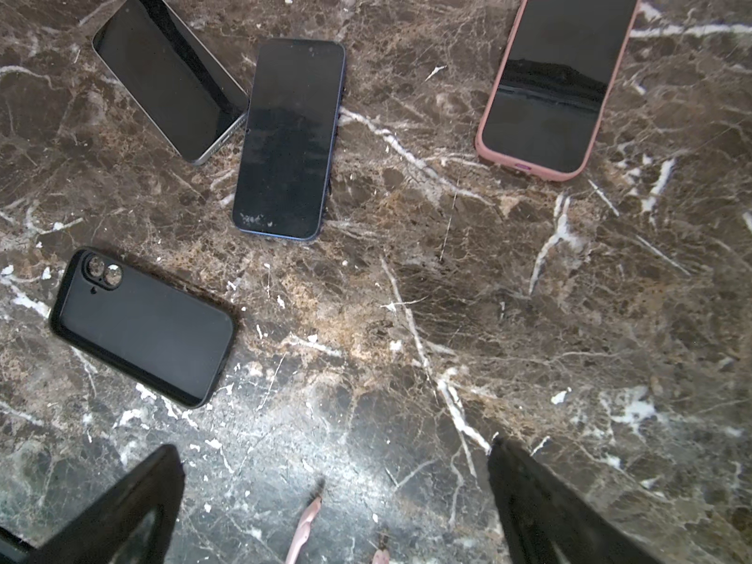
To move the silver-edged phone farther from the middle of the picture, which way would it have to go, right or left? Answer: left
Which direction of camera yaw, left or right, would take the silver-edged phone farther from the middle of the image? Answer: right
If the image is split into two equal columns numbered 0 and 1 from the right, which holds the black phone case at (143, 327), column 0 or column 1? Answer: column 1
